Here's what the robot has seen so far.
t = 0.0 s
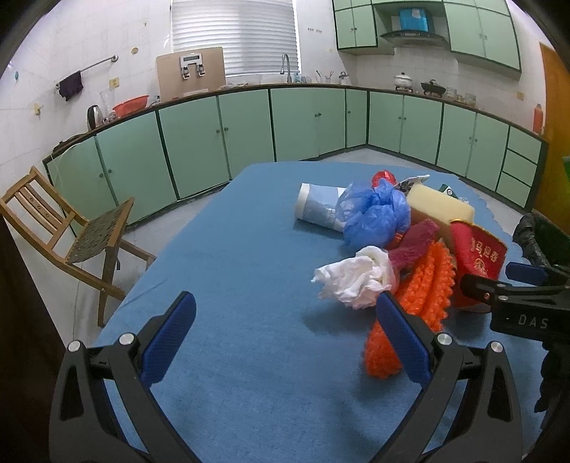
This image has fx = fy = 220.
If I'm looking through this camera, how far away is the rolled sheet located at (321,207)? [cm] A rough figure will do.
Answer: ~28 centimeters
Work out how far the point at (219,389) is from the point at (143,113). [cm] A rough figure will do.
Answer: ~153 centimeters
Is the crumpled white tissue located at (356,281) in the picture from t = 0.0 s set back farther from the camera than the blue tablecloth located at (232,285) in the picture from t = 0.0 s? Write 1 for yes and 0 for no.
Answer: 0
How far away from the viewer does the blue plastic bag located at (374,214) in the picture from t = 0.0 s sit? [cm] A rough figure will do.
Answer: ~21 centimeters
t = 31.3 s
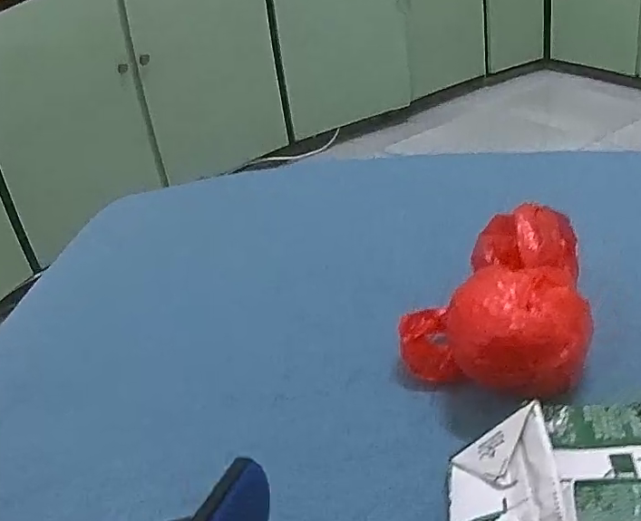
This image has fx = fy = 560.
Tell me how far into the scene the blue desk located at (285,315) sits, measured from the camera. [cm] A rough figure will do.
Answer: ~26 centimeters
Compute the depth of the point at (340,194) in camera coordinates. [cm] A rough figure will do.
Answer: ~36 centimeters
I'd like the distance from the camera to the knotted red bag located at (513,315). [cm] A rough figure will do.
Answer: ~17 centimeters
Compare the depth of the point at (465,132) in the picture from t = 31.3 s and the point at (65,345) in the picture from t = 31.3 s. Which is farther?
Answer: the point at (465,132) in the picture from t = 31.3 s
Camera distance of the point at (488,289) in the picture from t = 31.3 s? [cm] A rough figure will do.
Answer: ~18 centimeters
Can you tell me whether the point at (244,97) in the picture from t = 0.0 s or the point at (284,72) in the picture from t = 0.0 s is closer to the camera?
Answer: the point at (244,97) in the picture from t = 0.0 s
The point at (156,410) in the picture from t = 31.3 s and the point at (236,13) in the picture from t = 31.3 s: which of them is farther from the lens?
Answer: the point at (236,13) in the picture from t = 31.3 s
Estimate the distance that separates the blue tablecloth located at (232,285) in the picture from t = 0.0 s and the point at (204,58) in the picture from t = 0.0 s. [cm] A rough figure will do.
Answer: ~184 centimeters
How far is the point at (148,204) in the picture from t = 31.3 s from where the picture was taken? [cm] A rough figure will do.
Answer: ~42 centimeters
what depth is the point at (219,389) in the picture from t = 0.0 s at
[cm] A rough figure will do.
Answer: ~14 centimeters
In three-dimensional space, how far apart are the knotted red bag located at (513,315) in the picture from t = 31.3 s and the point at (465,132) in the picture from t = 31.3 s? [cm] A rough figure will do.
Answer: ~173 centimeters
